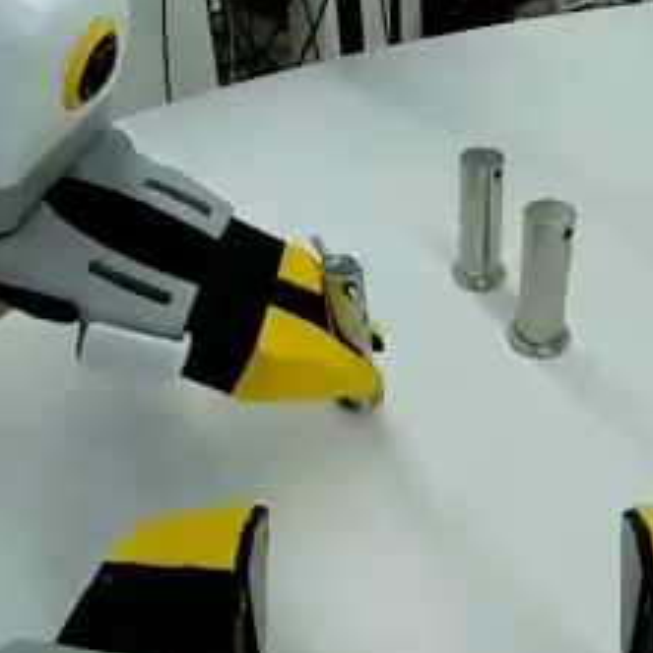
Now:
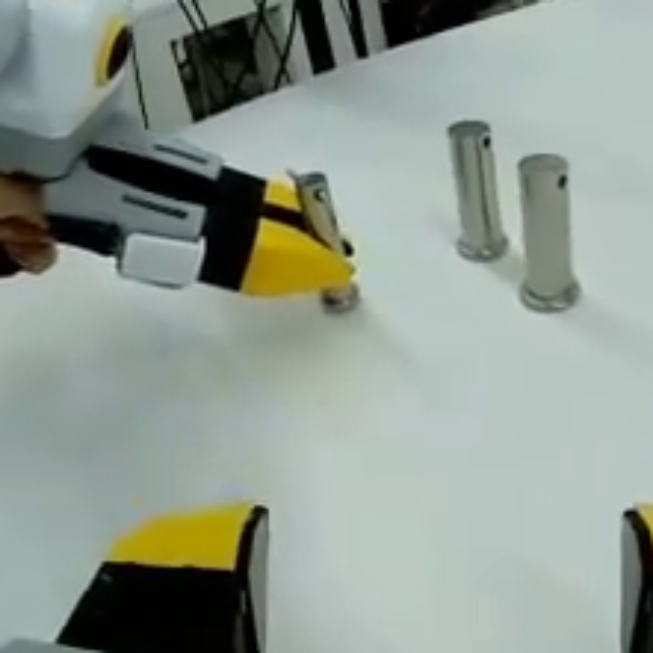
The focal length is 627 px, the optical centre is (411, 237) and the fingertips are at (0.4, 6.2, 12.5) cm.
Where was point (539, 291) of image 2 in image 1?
[528, 334]
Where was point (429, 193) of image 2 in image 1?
[432, 209]
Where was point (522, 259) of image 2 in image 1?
[515, 298]
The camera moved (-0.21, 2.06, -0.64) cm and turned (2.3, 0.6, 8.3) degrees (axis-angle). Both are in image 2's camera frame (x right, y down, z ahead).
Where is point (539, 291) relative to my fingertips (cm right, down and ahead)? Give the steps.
Same point in image 1: (528, 334)
Lens distortion: small
Without the rotation = (528, 334) rotated by (-2.3, -0.6, -8.3) degrees = (537, 342)
Shift in y = 342 - 291 = 51 px
Pixels from centre = 342 - 237 = 105 px
Depth = (focal length · move down - pixels from centre · move ahead) / shift = (627 · 2.06 - 105 · (-0.64)) / 51 = (1291.62 - (-67.2)) / 51 = 1358.82 / 51 = 26.6 cm
Right of the camera = (x - centre x) · depth / focal length = (539 - 411) · 26.6 / 627 = 5.4 cm
Down from the camera = (y - centre y) · depth / focal length = (291 - 237) · 26.6 / 627 = 2.3 cm
From the fingertips = (right, down, depth) - fingertips = (5.4, 2.3, 26.6) - (0.4, 6.2, 12.5) = (5.0, -3.9, 14.1) cm
Would the fingertips close on that exact spot? no
